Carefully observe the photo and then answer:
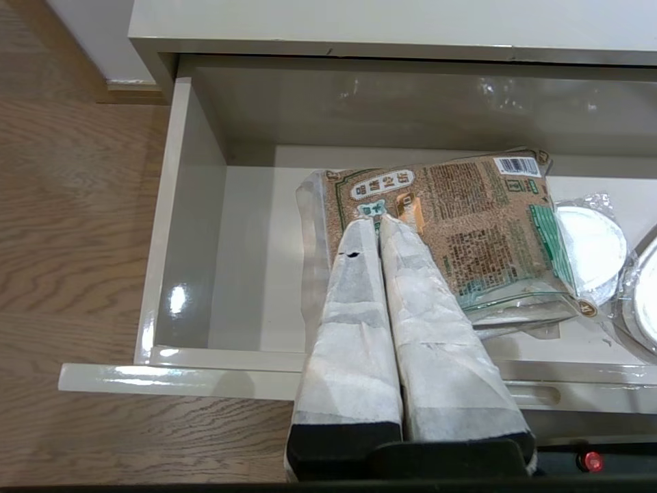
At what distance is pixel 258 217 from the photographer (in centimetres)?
56.3

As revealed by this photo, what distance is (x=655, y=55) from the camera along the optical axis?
0.376 metres

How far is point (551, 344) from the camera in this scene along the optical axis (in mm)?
511

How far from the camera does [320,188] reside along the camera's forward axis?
563 mm

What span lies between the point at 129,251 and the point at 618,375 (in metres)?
0.915

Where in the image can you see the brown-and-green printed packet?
(480, 226)

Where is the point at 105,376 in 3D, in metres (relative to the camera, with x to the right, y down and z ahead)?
(-0.173, 0.101, 0.347)

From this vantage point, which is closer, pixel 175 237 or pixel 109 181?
pixel 175 237

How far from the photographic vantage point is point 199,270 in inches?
18.89

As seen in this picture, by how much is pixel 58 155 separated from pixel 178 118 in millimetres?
797

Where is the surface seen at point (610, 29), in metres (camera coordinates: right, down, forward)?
(0.242, -0.187, 0.379)

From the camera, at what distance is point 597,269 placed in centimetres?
49.3

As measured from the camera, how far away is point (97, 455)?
0.875 meters

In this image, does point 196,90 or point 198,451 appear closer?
point 196,90

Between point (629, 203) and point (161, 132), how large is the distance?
937 mm

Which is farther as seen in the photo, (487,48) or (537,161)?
(537,161)

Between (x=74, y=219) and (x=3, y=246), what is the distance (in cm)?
16.2

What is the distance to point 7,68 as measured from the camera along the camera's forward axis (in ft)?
3.714
